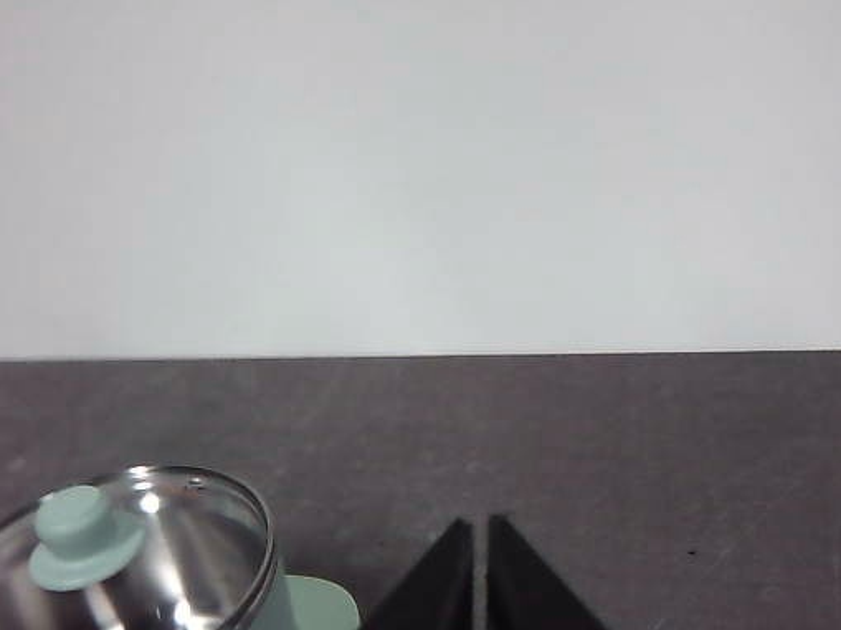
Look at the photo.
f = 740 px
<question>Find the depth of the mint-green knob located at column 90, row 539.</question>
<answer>32.5 cm</answer>
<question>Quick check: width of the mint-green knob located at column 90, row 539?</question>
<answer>4.2 cm</answer>
